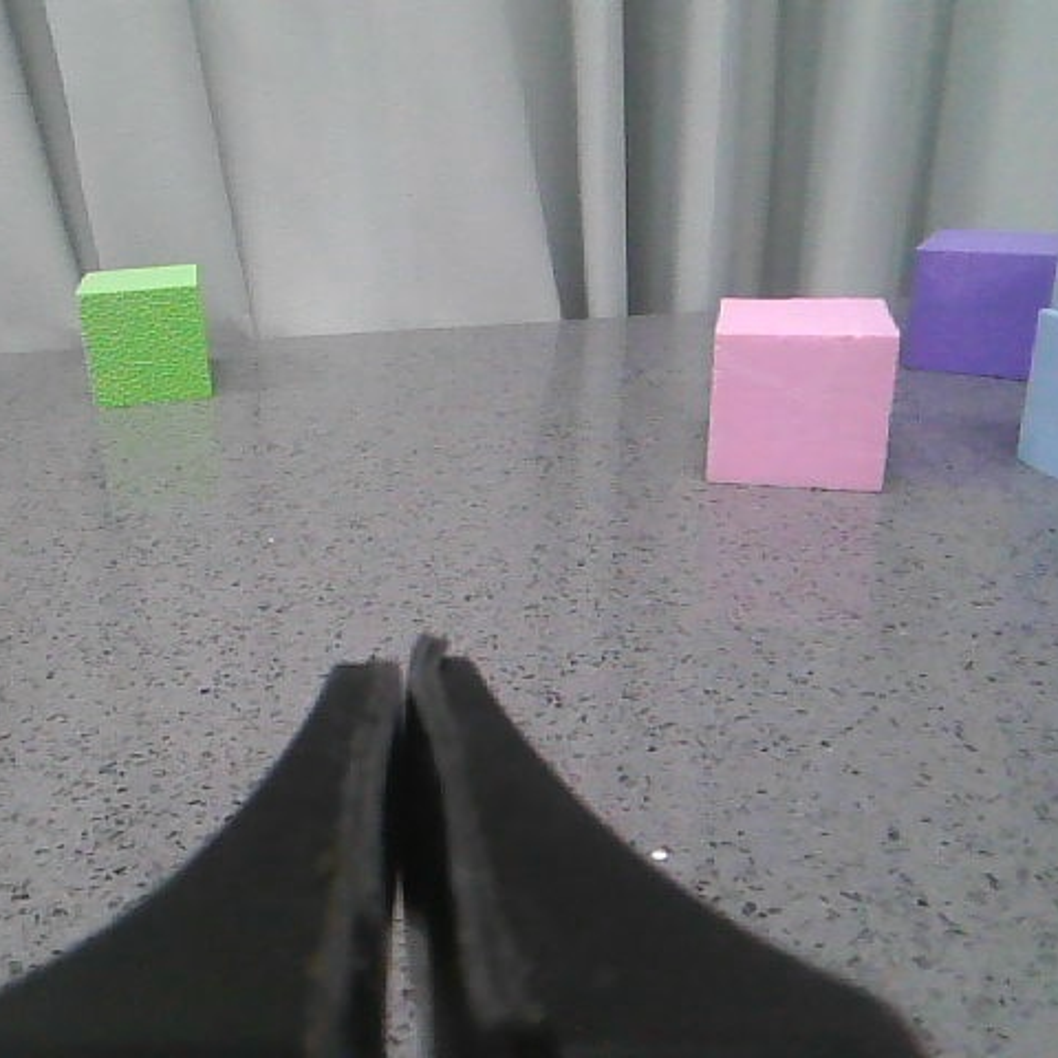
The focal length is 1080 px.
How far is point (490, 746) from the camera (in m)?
0.10
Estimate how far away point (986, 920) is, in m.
0.21
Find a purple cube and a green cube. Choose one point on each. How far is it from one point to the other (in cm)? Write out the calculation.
Purple cube: pixel (984, 285), depth ≈ 51.5 cm
Green cube: pixel (142, 314), depth ≈ 54.7 cm
Gap across the image ≈ 40.6 cm
Depth gap = 54.7 - 51.5 = 3.2 cm
Straight-line distance = √(gap across the image² + depth gap²) = √(40.6² + 3.2²) = 40.7 cm
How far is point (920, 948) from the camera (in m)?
0.20
